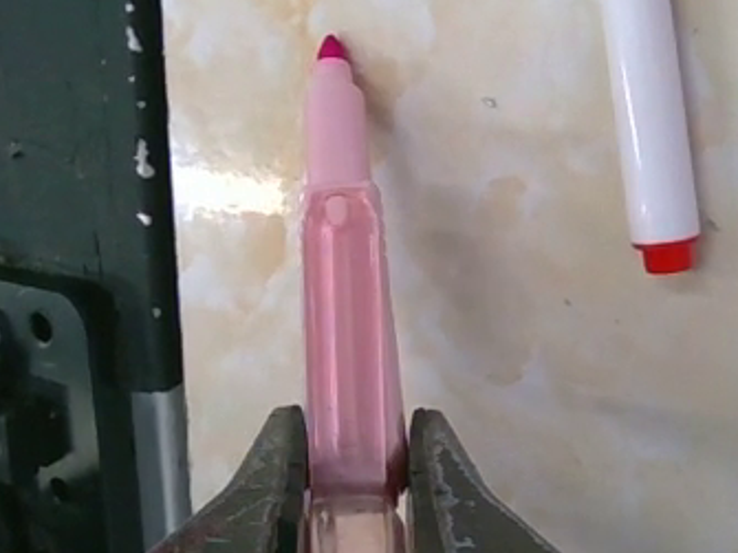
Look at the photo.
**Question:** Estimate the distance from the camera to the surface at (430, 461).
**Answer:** 11.7cm

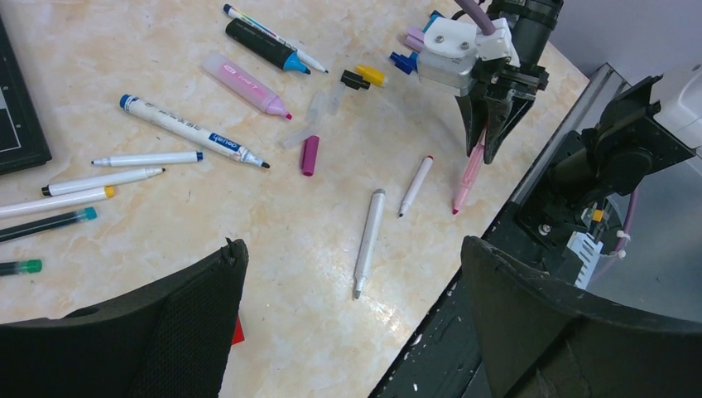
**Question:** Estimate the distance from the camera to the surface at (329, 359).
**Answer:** 30.0cm

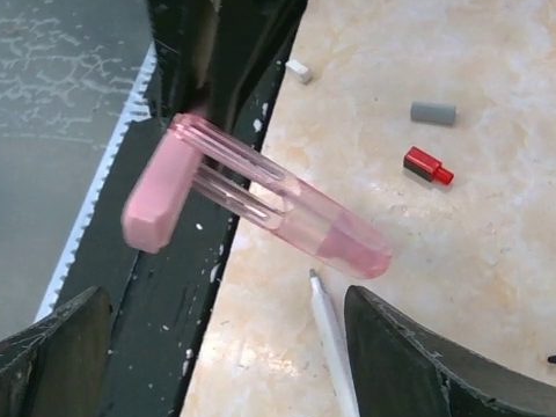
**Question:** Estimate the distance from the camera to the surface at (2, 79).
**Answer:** 48.4cm

